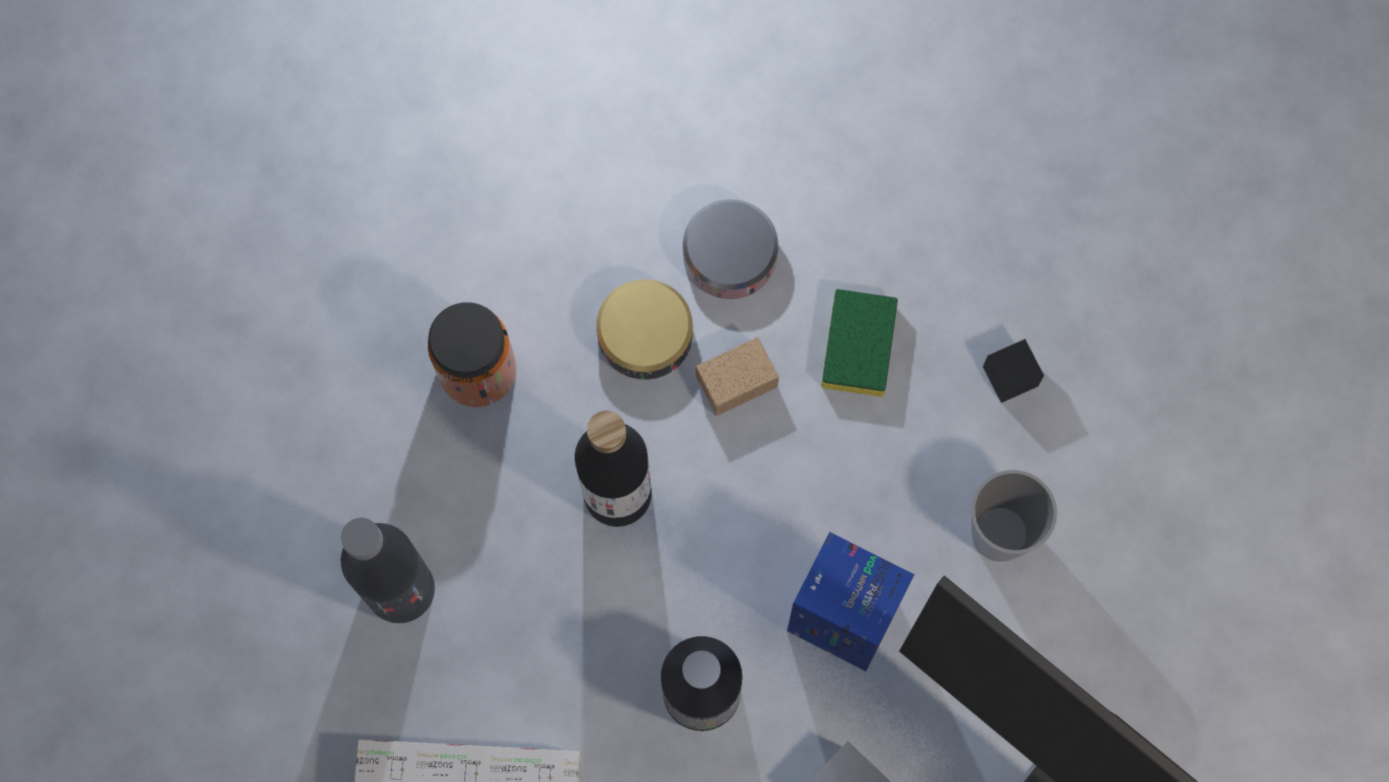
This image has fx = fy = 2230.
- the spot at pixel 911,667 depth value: 191 cm
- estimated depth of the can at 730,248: 198 cm
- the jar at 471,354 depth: 188 cm
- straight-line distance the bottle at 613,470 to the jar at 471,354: 18 cm
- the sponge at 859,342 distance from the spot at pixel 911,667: 29 cm
